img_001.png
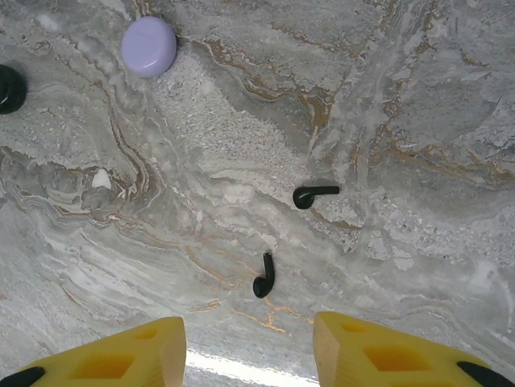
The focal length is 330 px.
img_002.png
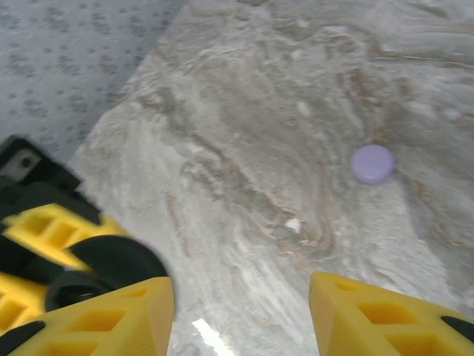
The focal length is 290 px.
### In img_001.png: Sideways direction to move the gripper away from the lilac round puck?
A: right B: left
A

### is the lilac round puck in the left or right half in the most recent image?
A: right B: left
A

